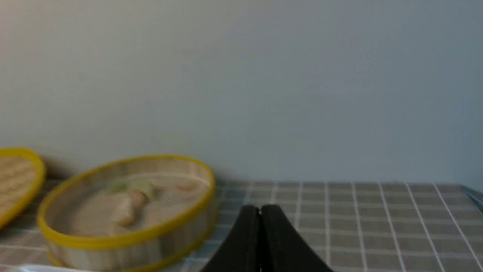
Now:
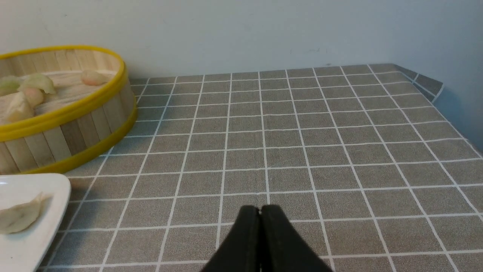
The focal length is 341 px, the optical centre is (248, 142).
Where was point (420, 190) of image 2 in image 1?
out of view
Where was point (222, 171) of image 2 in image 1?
out of view
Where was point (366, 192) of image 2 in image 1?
out of view
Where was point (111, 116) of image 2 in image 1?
[198, 225]
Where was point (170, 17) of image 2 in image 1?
[251, 134]
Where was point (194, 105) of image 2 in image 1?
hidden
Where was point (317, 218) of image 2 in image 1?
out of view
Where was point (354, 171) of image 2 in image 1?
out of view
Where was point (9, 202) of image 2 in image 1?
out of view
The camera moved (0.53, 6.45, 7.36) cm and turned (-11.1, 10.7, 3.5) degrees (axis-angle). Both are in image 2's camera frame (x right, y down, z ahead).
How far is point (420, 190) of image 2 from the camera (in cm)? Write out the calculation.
In image 1: out of view, so can't triangulate
Estimated depth ≈ 33.4 cm
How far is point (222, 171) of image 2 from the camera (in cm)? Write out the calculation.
In image 1: out of view, so can't triangulate
Estimated depth ≈ 37.5 cm
